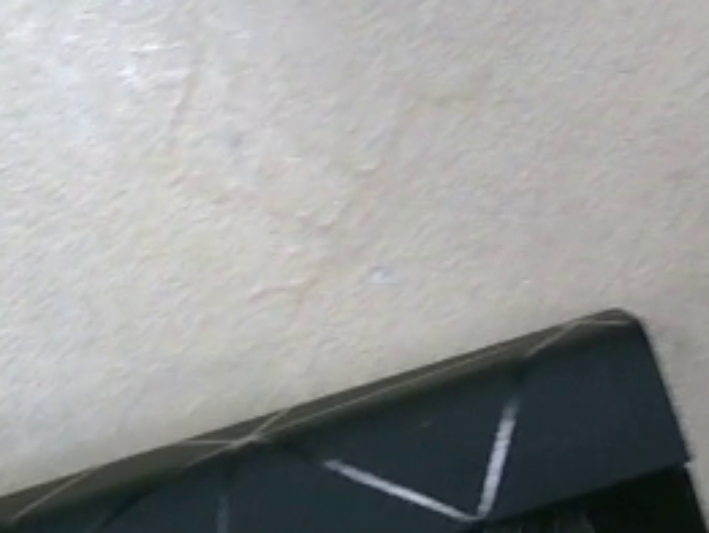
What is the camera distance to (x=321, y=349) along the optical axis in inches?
6.33

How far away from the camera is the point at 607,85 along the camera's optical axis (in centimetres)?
15.4

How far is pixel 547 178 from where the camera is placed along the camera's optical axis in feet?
0.512

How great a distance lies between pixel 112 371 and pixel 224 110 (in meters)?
0.041

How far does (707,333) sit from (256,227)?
6.8 centimetres

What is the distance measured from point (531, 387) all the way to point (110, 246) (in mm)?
64

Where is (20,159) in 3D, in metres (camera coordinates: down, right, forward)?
(-0.014, -0.046, 0.163)

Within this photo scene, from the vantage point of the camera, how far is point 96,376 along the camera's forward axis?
0.164 meters

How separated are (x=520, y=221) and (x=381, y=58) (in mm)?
30

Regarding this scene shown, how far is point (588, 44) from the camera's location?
0.154 m

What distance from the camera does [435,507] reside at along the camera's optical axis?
153 millimetres

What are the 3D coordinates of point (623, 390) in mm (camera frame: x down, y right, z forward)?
(18, 39, 152)

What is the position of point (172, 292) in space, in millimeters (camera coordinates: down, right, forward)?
(4, -26, 162)

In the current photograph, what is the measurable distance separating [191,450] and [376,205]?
0.148ft

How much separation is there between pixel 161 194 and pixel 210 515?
0.154 feet

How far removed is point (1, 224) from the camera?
164mm

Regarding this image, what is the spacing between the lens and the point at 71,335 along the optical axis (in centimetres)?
16.4

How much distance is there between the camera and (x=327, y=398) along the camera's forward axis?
0.161 meters
